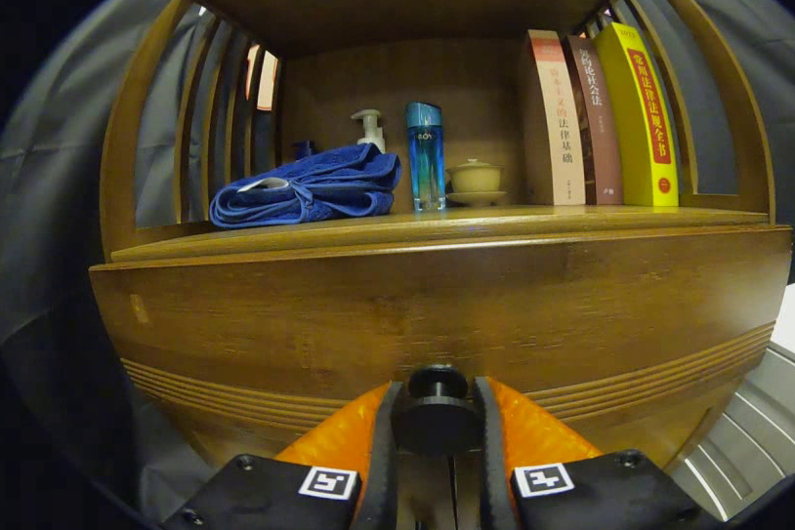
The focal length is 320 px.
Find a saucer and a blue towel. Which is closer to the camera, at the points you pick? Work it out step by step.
Saucer: pixel (472, 198), depth ≈ 43.7 cm
Blue towel: pixel (337, 183), depth ≈ 25.9 cm
Comparison: 25.9 < 43.7
Closer to the camera: blue towel
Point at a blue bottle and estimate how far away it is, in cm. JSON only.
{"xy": [424, 130], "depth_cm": 42.7}
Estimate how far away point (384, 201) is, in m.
0.297
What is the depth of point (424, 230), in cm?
15.8
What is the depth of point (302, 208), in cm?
25.3
